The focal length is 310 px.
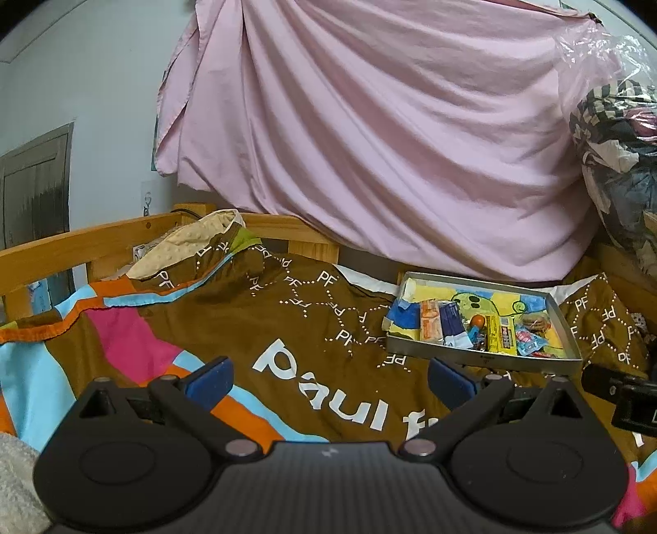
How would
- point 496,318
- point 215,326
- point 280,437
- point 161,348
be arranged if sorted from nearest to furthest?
point 280,437
point 161,348
point 215,326
point 496,318

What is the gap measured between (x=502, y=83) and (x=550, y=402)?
82.6 cm

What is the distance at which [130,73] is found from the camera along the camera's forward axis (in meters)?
0.650

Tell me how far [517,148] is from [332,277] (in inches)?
22.75

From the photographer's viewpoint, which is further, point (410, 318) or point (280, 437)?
point (410, 318)

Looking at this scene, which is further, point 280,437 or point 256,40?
point 256,40

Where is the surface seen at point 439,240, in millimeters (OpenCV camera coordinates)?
(237, -99, 636)

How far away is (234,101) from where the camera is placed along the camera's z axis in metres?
0.622

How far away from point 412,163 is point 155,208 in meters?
0.731

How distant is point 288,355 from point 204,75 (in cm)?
68.5

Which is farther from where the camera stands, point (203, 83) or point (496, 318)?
point (203, 83)

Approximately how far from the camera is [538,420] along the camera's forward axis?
5.8 centimetres

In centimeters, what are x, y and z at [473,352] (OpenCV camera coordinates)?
(21.9, 10.4, 42.9)

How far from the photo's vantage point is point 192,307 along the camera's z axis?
0.387 metres

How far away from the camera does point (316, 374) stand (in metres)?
0.394

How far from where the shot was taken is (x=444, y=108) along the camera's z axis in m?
0.610

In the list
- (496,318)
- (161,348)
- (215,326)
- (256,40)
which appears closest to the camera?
(161,348)

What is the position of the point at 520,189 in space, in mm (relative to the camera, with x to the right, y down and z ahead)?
(458, -232, 611)

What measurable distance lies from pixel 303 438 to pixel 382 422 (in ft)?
0.321

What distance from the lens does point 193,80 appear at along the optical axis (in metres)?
0.573

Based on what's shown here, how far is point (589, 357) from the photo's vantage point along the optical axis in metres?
0.398

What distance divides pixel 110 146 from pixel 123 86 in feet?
0.713

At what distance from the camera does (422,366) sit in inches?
17.72
